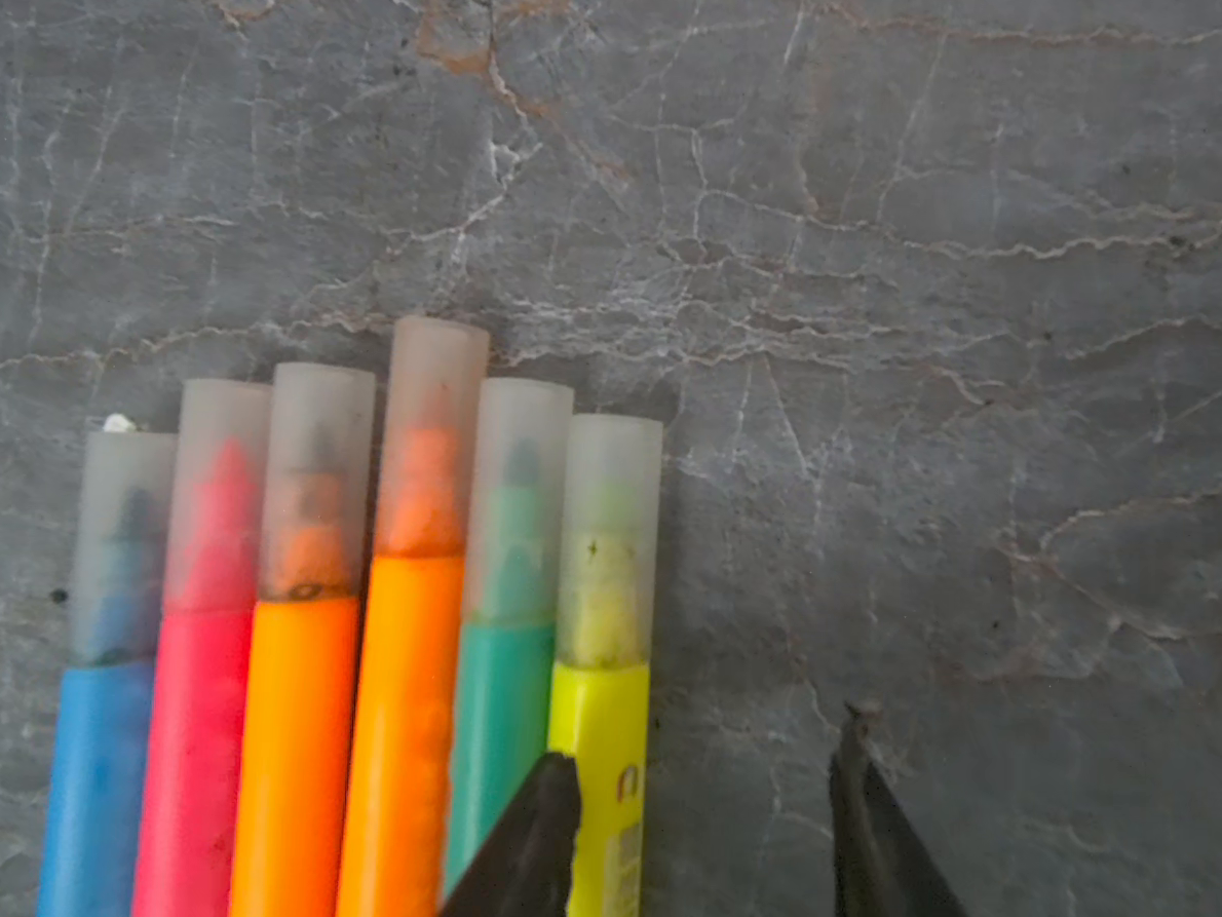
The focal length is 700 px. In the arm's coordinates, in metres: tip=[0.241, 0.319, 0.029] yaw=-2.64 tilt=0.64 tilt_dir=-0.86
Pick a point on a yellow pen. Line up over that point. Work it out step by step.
Yellow pen: at (605, 711)
Spot straight below the gripper: (704, 750)
Error right in the image ≈ -0.013 m
Error up in the image ≈ 0.008 m
Image right, in the arm's axes = (cos(yaw), sin(yaw)) = (cos(-2.64), sin(-2.64)) = (-0.877, -0.481)
Image up, in the arm's axes = (-sin(yaw), cos(yaw)) = (0.481, -0.877)
Move = error right × image right + error up × image up = -0.013 × (-0.877, -0.481) + 0.008 × (0.481, -0.877) = (0.015, -0.001) m
New position = tip + move = (0.241, 0.319) + (0.015, -0.001) = (0.256, 0.318) m
Length of the move = √(0.015² + (-0.001)²) = 0.015 m
Lined up already (within 0.02 m)? 0.015 < 0.02, so yes
